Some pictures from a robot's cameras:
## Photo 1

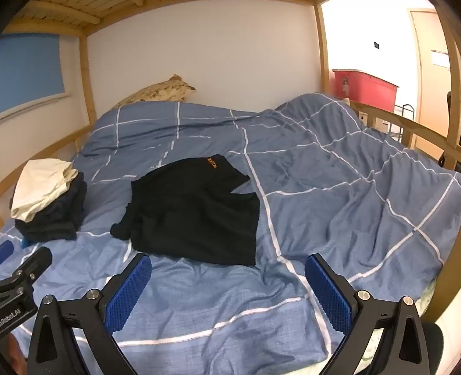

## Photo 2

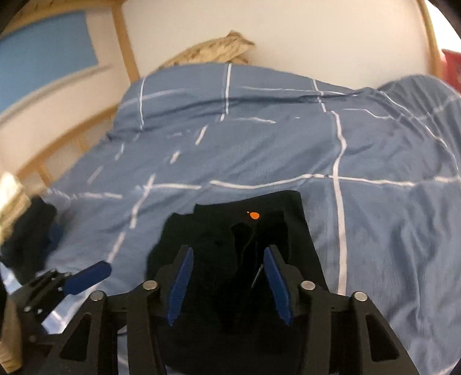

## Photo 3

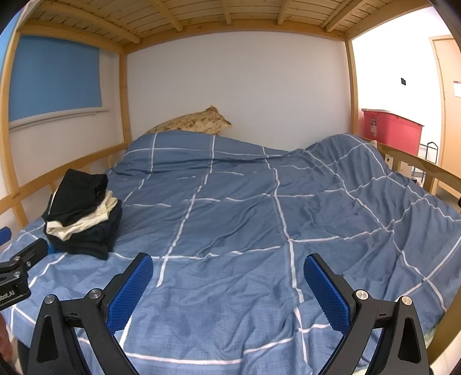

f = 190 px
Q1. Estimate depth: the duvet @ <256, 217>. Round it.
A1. About 58 cm.

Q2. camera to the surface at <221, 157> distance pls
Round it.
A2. About 103 cm.

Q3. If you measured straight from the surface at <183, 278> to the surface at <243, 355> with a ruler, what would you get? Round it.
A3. About 21 cm.

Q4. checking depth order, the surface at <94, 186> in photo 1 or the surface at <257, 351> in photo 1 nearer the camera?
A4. The surface at <257, 351> in photo 1.

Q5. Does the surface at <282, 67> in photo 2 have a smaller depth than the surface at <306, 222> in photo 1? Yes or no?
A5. No.

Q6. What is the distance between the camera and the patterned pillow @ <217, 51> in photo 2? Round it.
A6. About 56 cm.

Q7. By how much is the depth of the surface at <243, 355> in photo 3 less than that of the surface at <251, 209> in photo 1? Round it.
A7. 20 cm.

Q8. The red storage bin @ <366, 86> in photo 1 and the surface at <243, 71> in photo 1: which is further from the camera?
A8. The surface at <243, 71> in photo 1.

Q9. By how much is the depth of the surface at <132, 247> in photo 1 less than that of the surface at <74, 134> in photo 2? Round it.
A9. 39 cm.

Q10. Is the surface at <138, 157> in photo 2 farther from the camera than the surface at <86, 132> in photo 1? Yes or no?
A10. No.

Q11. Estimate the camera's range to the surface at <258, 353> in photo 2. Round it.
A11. About 11 cm.

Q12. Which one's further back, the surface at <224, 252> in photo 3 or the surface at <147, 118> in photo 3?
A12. The surface at <147, 118> in photo 3.

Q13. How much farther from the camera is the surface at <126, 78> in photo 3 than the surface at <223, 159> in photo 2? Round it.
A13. 93 cm.

